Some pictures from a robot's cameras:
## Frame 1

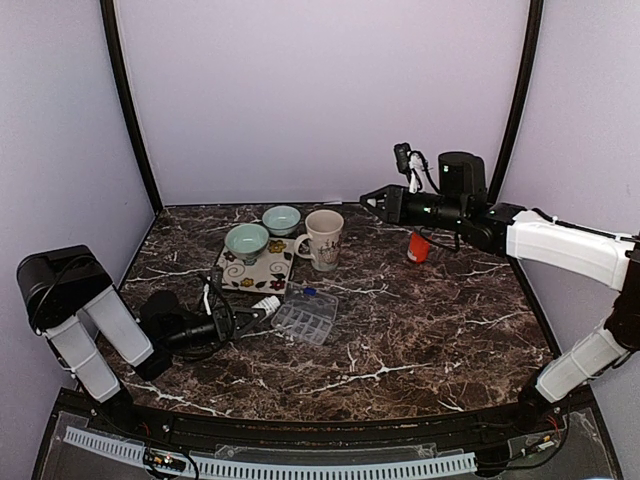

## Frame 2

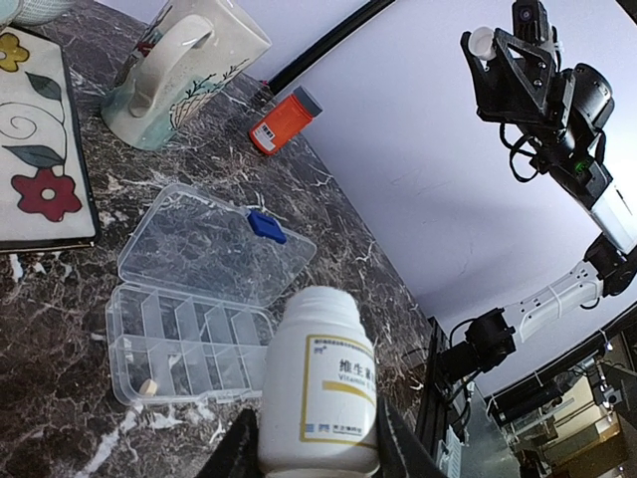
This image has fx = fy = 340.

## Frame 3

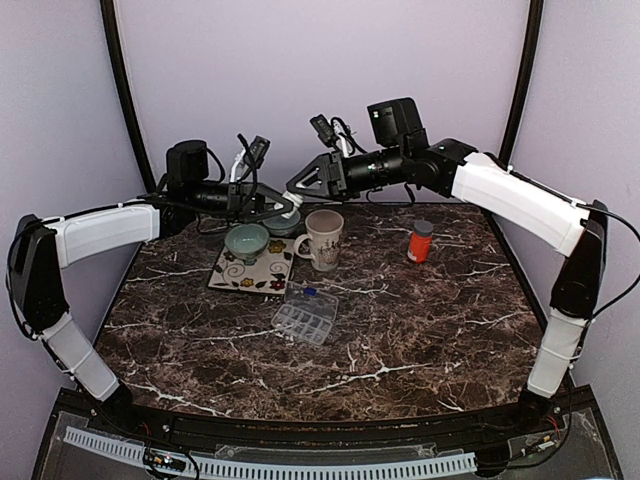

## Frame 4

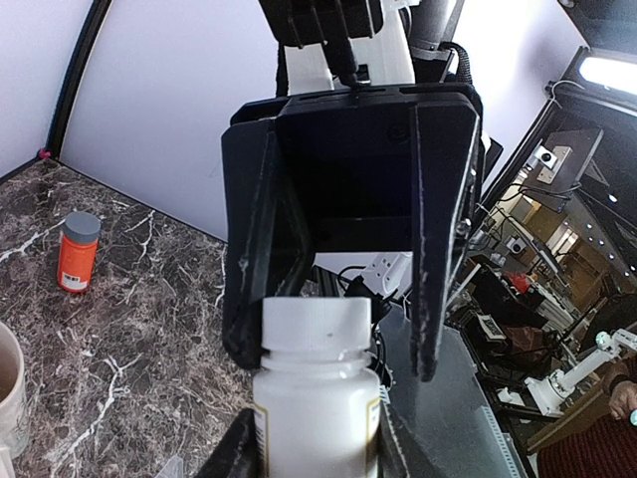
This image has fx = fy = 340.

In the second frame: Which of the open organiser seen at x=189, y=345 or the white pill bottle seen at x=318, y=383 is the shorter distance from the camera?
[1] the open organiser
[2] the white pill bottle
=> 2
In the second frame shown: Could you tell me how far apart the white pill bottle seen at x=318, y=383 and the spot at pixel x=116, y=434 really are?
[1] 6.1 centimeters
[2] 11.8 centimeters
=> 2
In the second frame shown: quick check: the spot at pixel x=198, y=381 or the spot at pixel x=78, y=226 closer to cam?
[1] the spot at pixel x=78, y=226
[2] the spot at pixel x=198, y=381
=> 1
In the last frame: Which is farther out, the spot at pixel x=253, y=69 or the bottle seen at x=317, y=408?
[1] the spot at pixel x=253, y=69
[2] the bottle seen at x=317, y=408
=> 1
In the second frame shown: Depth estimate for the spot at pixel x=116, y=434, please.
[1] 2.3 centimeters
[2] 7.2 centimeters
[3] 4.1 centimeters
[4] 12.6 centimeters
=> 4
